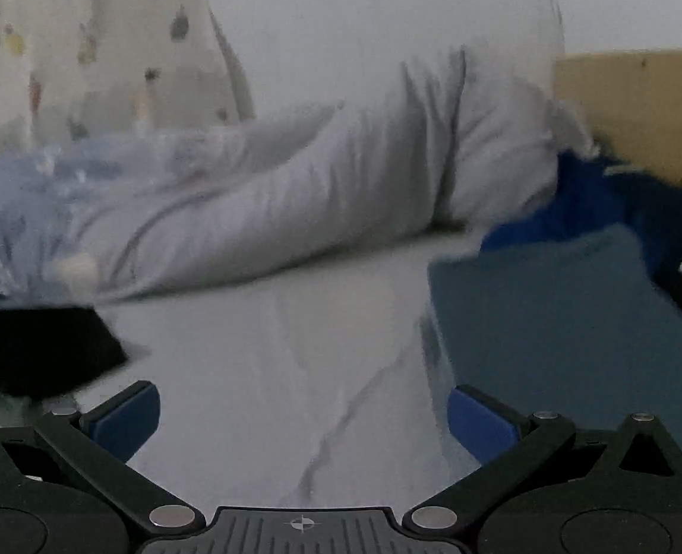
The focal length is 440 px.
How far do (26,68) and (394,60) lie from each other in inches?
46.57

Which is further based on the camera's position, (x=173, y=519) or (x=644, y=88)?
(x=644, y=88)

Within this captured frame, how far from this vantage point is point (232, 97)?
116.8 centimetres

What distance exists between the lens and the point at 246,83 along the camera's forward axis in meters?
1.156

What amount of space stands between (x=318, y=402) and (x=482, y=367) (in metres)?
0.175

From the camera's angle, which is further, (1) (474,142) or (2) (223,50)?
(2) (223,50)

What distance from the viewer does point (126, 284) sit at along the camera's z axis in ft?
2.268

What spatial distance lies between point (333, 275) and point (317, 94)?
668 millimetres

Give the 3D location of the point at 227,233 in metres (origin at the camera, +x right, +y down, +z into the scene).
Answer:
(-0.178, -0.070, 0.689)

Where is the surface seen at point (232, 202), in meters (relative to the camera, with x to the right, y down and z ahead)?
(-0.176, -0.123, 0.711)

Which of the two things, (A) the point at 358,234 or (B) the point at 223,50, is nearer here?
(A) the point at 358,234

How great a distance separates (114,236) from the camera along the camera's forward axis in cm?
69.9

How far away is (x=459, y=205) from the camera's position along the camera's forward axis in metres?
0.804

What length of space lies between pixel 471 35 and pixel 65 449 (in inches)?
52.48

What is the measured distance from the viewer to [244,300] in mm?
672

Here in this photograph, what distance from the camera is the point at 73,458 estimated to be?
0.066 metres

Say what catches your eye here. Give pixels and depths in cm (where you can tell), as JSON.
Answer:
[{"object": "bright blue cloth", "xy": [552, 215], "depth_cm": 73.0}, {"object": "pale bed sheet", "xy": [285, 357], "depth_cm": 52.0}, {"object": "wooden headboard", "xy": [676, 114]}, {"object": "fruit-patterned curtain", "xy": [71, 19], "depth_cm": 105.3}, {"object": "folded teal-blue garment", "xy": [575, 334]}, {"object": "rumpled grey-blue duvet", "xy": [249, 203], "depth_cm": 70.2}]

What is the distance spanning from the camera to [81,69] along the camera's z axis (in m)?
1.114
